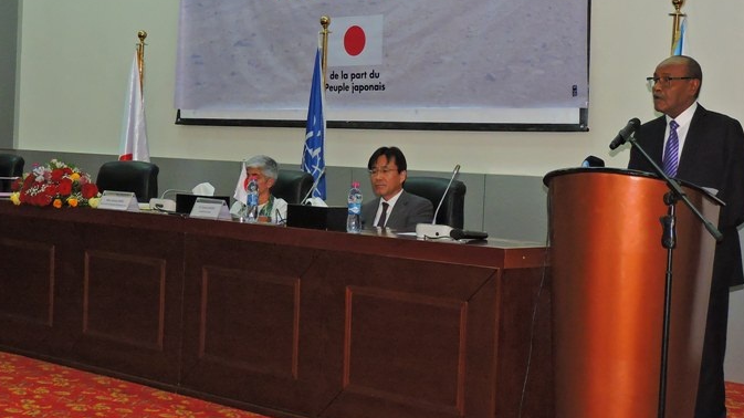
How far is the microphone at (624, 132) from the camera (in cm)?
497.0
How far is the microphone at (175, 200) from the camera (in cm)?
718.4
